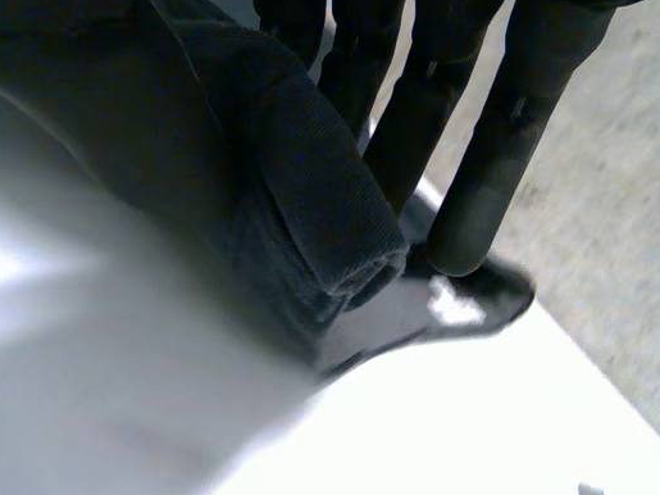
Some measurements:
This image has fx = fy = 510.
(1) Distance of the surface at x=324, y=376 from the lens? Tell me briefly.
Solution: Around 20.5 cm.
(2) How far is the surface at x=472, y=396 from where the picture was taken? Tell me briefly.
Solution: Depth: 28.4 cm.
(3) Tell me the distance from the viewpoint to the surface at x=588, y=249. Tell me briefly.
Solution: 54.4 cm or so.
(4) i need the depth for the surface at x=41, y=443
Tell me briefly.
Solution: 11.8 cm.
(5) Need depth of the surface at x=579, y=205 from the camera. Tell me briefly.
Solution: 54.3 cm, roughly.
